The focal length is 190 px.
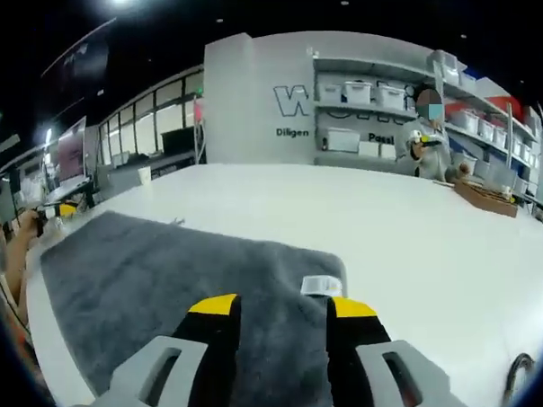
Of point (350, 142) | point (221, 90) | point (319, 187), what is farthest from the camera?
point (221, 90)

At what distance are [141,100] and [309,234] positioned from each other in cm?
547.0

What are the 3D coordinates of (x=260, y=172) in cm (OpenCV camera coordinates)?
(-5.1, -14.0, 86.4)

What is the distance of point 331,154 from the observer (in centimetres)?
203.8

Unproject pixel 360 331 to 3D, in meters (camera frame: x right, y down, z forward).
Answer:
(0.039, 0.056, 0.062)

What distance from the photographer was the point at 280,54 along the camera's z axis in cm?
213.8

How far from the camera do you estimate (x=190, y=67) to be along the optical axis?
277.9 cm

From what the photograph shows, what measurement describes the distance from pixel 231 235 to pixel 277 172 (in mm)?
552

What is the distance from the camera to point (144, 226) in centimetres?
37.9

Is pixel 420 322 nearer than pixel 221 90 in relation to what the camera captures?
Yes

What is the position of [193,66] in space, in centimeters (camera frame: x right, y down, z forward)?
(-150.6, -265.7, 275.4)

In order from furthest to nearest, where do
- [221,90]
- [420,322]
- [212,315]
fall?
[221,90], [420,322], [212,315]

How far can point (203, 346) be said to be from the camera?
54 mm

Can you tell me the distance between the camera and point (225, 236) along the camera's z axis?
1.103 ft

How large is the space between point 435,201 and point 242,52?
305.0cm

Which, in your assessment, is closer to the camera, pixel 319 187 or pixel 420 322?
pixel 420 322

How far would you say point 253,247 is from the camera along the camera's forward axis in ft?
0.99

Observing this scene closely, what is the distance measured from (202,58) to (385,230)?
391.3cm

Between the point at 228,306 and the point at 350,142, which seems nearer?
the point at 228,306

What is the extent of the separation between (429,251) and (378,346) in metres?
0.33

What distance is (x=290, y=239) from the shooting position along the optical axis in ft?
1.09

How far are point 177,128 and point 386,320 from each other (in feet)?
14.47

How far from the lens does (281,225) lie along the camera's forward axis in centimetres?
38.5
